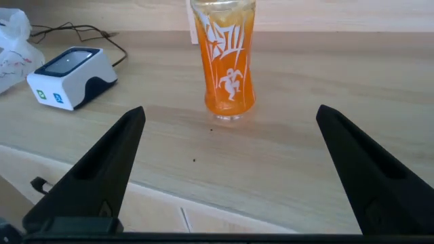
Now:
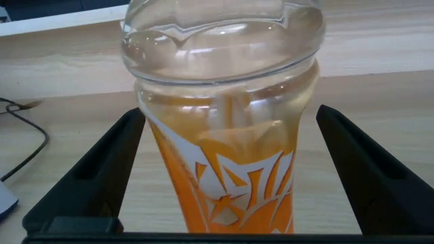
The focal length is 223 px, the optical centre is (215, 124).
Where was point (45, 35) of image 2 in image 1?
out of view
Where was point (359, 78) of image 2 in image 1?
[361, 35]
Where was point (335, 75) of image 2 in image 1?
[343, 31]
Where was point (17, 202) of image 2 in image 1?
[116, 80]
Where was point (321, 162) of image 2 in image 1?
[295, 80]
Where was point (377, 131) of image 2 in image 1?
[345, 68]
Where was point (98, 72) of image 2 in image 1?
[159, 13]
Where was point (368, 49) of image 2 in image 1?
[374, 10]
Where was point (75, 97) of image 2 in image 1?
[141, 31]
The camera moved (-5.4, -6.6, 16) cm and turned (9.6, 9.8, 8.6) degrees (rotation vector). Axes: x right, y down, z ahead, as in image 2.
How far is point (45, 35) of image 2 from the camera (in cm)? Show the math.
Match in image 1: out of view, so can't triangulate
Estimated depth: about 46.0 cm
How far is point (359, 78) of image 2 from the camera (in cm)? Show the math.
Match in image 1: (361, 35)
Lens distortion: small
Without the rotation = (361, 35) rotated by (-9.6, -9.8, -8.6) degrees = (296, 66)
Disparity in x = 296 - 359 = -63 px
Pixels from centre = 296 - 215 = 81 px
Depth = (focal length * move right - pixels from centre * move ahead) / disparity = (223 * (-5.4) - 81 * 16) / (-63) = (-1204.2 - 1296) / (-63) = -2500.2 / (-63) = 39.7 cm
